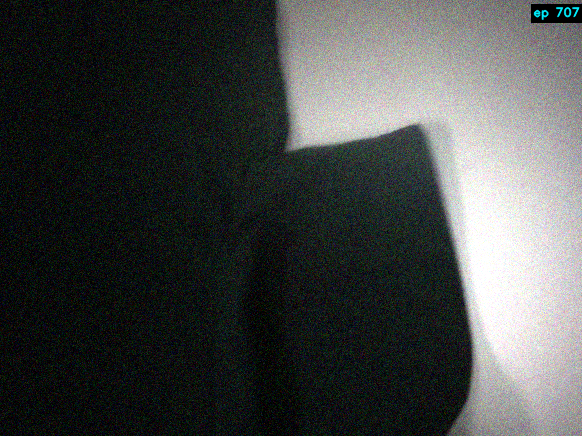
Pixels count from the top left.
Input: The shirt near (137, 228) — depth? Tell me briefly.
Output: Close to 12.2 in.
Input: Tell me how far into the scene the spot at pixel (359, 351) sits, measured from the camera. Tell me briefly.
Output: It's roughly 9.0 in from the lens.
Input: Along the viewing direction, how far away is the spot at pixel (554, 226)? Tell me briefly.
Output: Maybe 8.1 in.
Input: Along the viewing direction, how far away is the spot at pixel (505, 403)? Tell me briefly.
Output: Approximately 7.7 in.
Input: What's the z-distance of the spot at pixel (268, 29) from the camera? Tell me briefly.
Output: 12.2 in or so.
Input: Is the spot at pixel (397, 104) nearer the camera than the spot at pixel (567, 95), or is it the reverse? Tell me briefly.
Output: The closer one is the spot at pixel (567, 95).
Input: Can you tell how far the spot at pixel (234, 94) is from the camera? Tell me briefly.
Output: Depth: 12.1 in.
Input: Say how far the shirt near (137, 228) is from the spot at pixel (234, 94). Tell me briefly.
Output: It's about 3.7 in.
